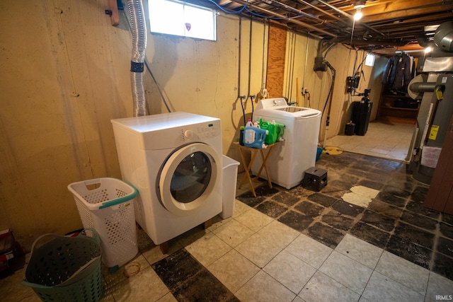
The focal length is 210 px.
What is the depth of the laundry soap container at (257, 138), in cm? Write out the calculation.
Edge pixels: (243, 133), (268, 133)
Real span ~ 27.5 cm
Span in the image = 268 - 243 = 25 px
Depth = focal length * real span / span in the image = 210 * 27.5 / 25 = 231.0 cm
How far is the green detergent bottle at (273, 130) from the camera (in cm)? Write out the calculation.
Edge pixels: (270, 121), (270, 144)
Real span ~ 26.9 cm
Span in the image = 144 - 121 = 23 px
Depth = focal length * real span / span in the image = 210 * 26.9 / 23 = 245.6 cm
